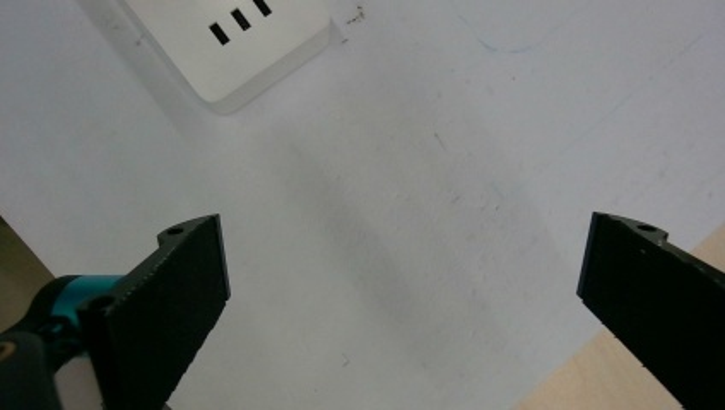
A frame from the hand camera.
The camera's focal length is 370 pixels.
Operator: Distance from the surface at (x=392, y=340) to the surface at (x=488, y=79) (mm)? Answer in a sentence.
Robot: As the crow flies, the surface at (x=488, y=79) to the surface at (x=392, y=340) is 186 mm.
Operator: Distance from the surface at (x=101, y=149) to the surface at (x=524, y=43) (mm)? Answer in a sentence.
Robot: As the crow flies, the surface at (x=524, y=43) to the surface at (x=101, y=149) is 278 mm.
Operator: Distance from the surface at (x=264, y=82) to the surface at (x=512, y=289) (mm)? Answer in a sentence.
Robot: As the crow flies, the surface at (x=512, y=289) to the surface at (x=264, y=82) is 211 mm.
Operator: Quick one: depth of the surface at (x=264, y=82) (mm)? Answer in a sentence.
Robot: The surface at (x=264, y=82) sits 217 mm from the camera.
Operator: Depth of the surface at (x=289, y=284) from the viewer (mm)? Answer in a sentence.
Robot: The surface at (x=289, y=284) appears at a camera distance of 235 mm.
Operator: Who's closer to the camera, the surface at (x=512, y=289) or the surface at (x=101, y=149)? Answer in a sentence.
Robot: Looking at the surface at (x=512, y=289) and the surface at (x=101, y=149), the camera sits closer to the surface at (x=101, y=149).
